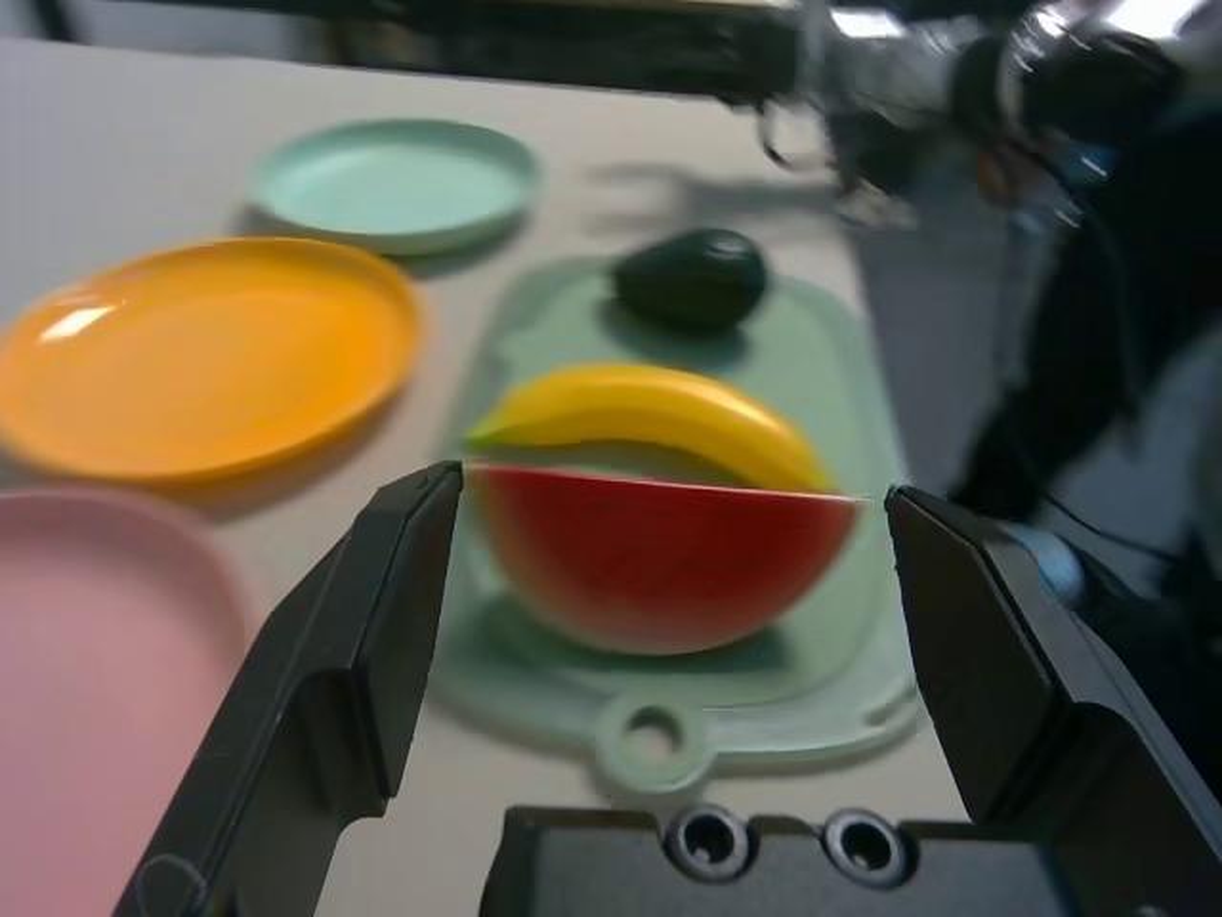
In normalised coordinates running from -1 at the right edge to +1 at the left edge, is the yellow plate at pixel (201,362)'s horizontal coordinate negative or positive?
positive
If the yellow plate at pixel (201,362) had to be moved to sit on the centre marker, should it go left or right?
right
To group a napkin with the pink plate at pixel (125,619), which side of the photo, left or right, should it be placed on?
left
